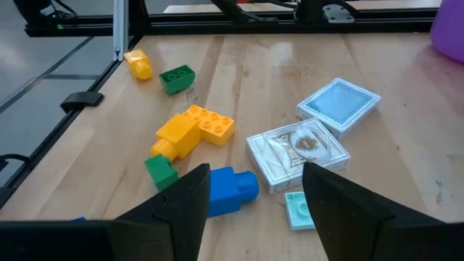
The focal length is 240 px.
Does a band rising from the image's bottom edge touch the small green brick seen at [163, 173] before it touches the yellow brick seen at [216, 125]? yes
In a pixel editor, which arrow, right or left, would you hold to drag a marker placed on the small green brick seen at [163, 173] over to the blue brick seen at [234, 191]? right
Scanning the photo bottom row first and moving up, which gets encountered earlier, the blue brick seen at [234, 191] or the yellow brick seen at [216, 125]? the blue brick
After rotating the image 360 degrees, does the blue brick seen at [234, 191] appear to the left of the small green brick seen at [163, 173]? no
